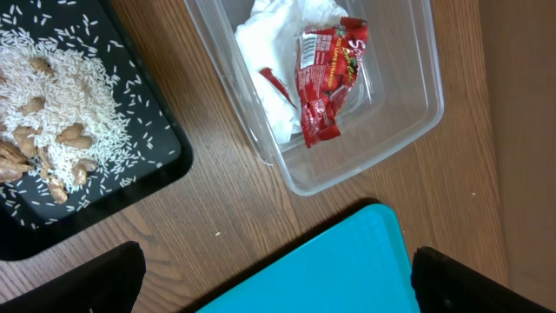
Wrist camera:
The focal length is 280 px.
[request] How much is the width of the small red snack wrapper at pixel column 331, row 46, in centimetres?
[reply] Something like 6.1 cm.
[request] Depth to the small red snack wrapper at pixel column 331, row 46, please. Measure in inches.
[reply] I'd say 10.5 in.
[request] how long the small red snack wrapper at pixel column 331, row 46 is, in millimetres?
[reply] Approximately 120 mm.
